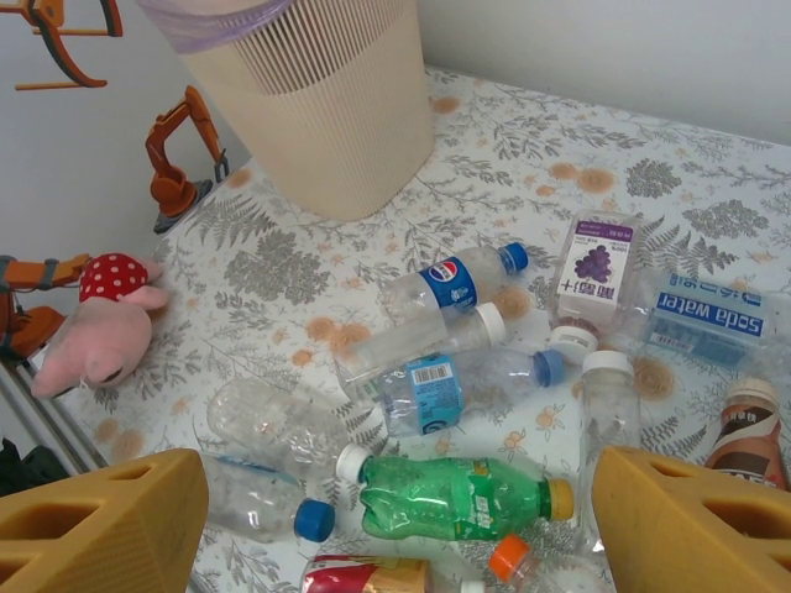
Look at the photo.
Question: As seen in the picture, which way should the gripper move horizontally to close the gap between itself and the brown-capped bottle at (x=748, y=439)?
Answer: right

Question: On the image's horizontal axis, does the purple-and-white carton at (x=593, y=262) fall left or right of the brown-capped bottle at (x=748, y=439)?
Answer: left

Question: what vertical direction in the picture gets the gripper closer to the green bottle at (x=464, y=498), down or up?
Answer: down

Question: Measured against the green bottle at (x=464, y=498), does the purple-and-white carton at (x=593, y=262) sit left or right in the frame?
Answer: right

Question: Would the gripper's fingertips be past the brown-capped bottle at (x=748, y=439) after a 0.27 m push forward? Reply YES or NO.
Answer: YES

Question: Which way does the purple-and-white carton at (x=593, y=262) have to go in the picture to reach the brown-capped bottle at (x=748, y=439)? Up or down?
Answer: down

